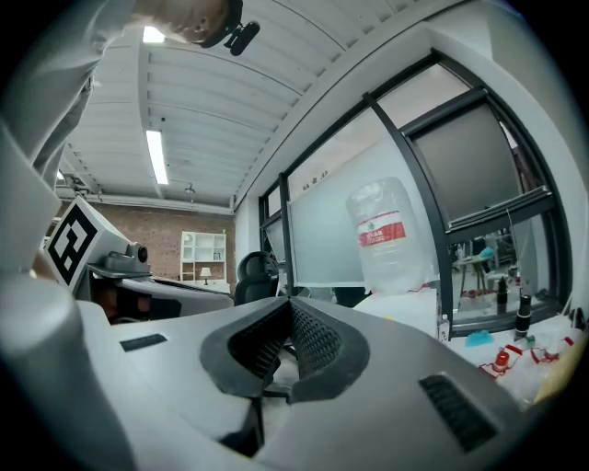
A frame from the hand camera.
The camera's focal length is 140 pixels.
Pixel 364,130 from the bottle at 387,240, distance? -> The actual distance between pixel 364,130 and the bottle at 387,240 is close to 133.3 cm.
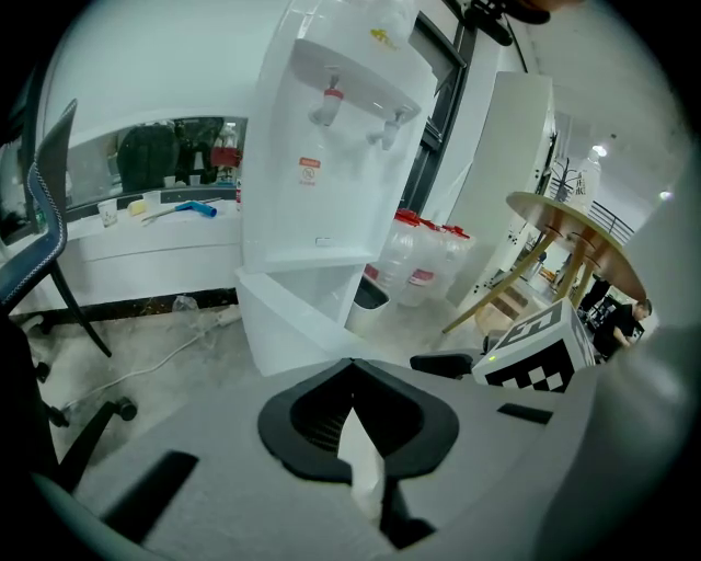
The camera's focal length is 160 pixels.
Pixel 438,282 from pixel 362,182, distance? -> The actual distance between pixel 438,282 and pixel 362,182 is close to 96.3 cm.
